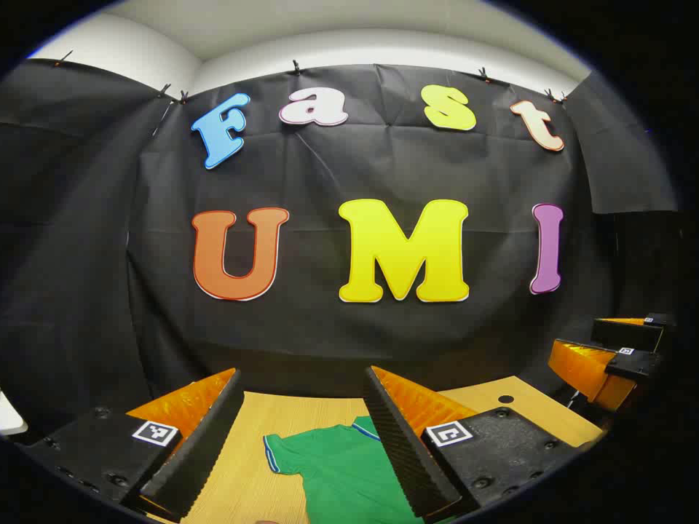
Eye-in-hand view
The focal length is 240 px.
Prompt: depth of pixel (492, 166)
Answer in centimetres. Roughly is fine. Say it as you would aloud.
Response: fifty-eight centimetres

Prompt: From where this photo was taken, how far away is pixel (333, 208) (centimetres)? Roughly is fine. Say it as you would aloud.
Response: fifty-eight centimetres

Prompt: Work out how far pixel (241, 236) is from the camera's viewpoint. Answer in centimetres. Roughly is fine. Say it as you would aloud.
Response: fifty-six centimetres

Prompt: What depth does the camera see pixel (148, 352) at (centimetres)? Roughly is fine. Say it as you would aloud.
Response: forty-nine centimetres

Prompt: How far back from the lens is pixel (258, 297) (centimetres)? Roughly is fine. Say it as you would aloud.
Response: fifty-five centimetres

